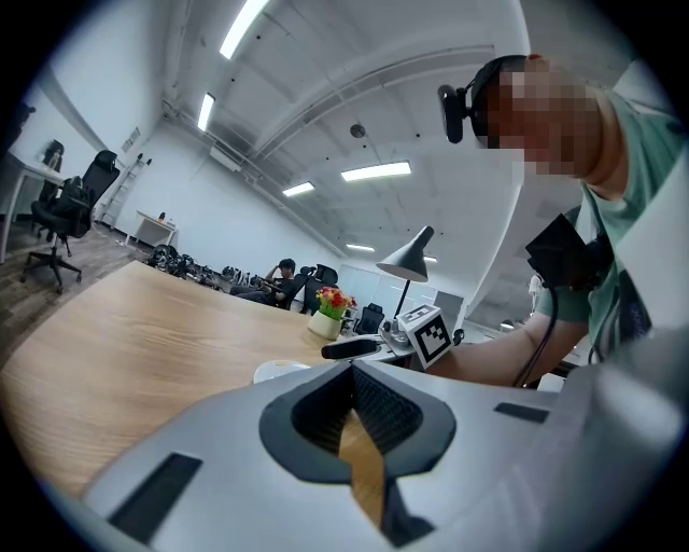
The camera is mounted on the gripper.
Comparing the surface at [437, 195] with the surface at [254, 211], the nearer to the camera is the surface at [437, 195].
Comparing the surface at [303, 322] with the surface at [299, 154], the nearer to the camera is the surface at [303, 322].
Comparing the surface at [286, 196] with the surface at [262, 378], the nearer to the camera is the surface at [262, 378].
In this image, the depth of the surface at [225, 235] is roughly 4.00 meters.
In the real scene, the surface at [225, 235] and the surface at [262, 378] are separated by 5.29 meters, point to point.
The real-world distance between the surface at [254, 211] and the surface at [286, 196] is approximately 1.13 meters.
